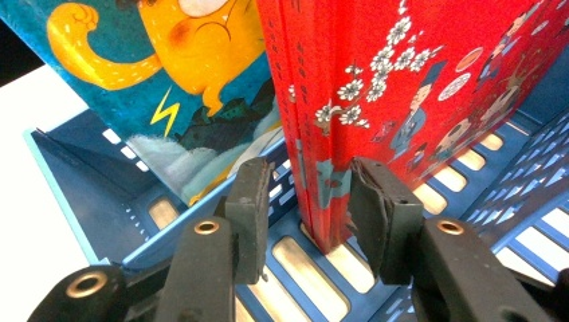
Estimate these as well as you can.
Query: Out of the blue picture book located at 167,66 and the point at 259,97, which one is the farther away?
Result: I'd go with the point at 259,97.
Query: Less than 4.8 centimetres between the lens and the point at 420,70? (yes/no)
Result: No
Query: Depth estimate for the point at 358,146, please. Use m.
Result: Somewhere near 0.087 metres.
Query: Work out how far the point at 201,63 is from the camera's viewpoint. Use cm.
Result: I'd say 14.1 centimetres.
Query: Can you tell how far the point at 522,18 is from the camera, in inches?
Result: It's 4.2 inches away.
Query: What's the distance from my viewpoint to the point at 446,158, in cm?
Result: Roughly 18.9 centimetres from the viewpoint.
